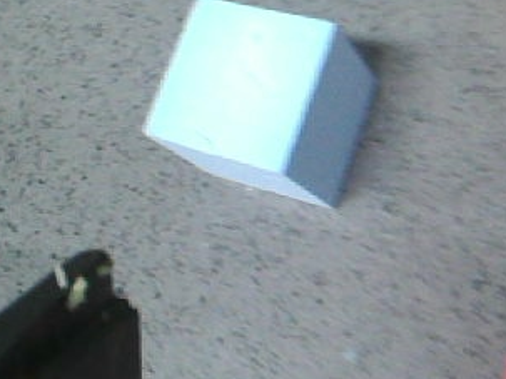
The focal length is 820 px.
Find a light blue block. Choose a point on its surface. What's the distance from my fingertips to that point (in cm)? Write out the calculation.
Where the fingertips would meet: at (398, 304), depth ≈ 11.7 cm
Light blue block: at (266, 94), depth ≈ 30.0 cm
Forward = object depth - fingertip depth = 30.0 - 11.7 = 18.3 cm
Right of the fingertips ≈ -4.3 cm
Down from the fingertips ≈ -2.6 cm
Total distance = √(forward² + right² + down²) = √(18.3² + (-4.3)² + (-2.6)²) = 19.0 cm
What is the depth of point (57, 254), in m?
0.361
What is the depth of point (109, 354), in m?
0.108
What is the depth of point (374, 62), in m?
0.361
